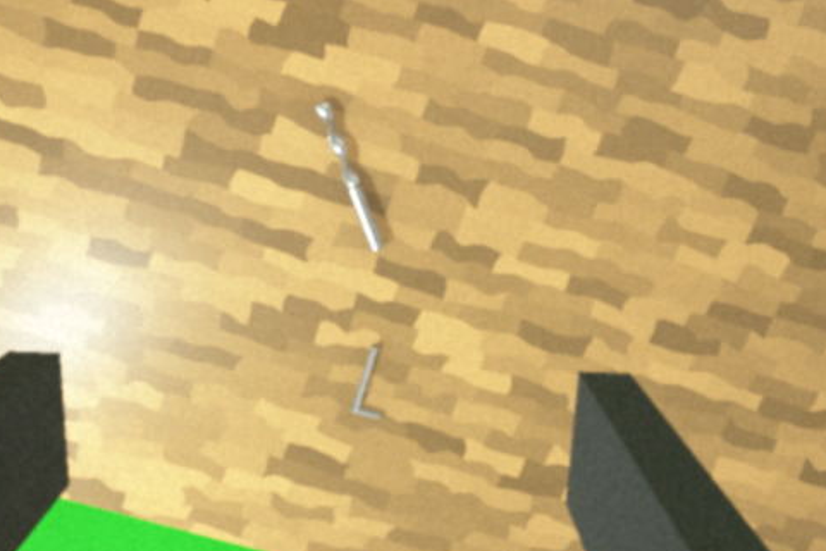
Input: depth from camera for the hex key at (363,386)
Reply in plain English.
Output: The depth of the hex key at (363,386) is 40 centimetres.
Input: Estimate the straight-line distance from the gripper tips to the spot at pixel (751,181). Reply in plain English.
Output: The Euclidean distance from the gripper fingertips to the spot at pixel (751,181) is 37 centimetres.
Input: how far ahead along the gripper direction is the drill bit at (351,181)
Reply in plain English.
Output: Measured along the approach axis, the fingertips are short of the drill bit at (351,181) by 28 centimetres.
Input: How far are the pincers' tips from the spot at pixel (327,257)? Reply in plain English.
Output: The spot at pixel (327,257) lies roughly 29 centimetres from the fingertips.
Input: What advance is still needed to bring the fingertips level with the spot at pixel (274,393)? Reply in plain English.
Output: Moving straight along its axis, the tool tip reaches the level of the spot at pixel (274,393) after 29 centimetres.
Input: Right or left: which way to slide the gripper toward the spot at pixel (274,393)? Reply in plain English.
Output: From the hand's current position, the spot at pixel (274,393) is to the left.
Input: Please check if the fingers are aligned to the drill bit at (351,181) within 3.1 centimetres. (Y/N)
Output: Y
